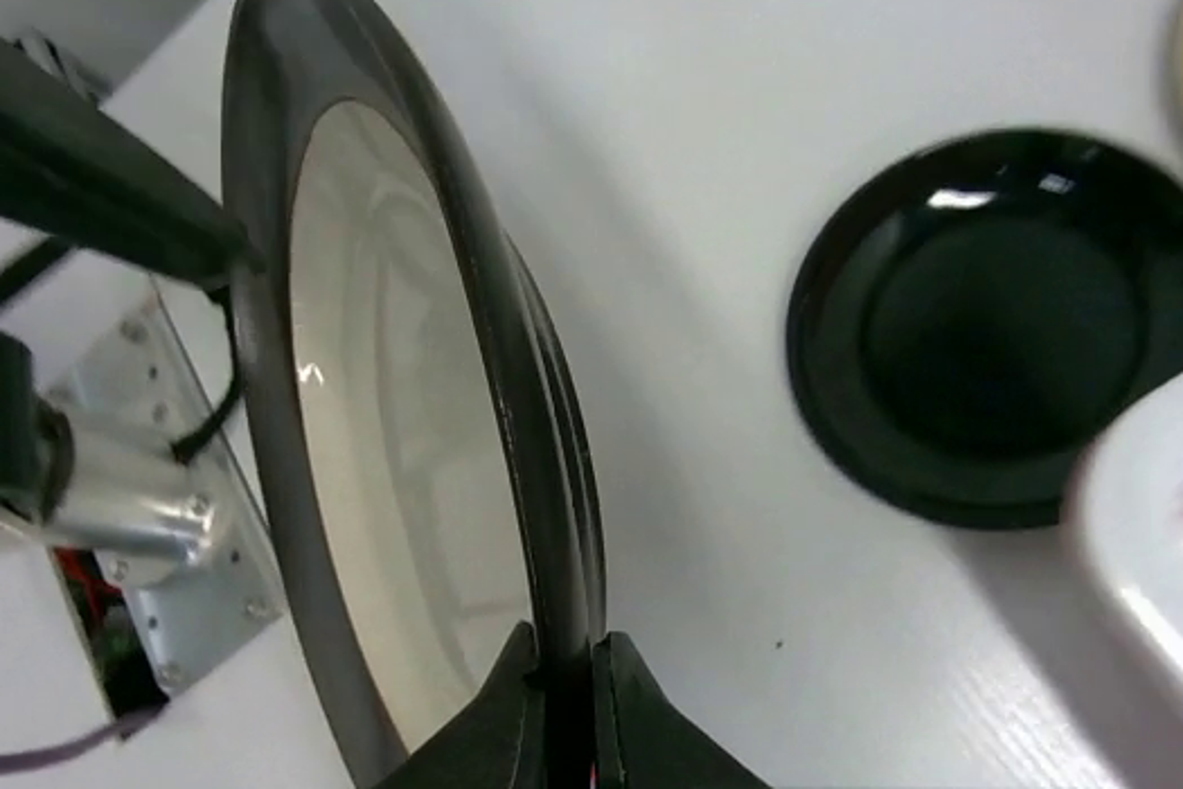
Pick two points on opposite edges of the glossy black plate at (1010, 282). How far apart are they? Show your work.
Actual size ≈ 15.0 cm
Edge pixels: (845, 471), (1143, 161)
Size in pixels = sqrt((1143 - 845)^2 + (471 - 161)^2) = 430 px
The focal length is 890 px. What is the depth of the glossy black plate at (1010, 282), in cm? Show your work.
Distance = focal length * actual size / size in pixels = 890 * 15.0 / 430 = 31.0 cm
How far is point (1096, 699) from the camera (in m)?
0.305
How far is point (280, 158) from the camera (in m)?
0.210
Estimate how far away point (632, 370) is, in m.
0.386
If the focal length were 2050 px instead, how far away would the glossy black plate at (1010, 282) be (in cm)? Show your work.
Distance = focal length * actual size / size in pixels = 2050 * 15.0 / 430 = 71.5 cm
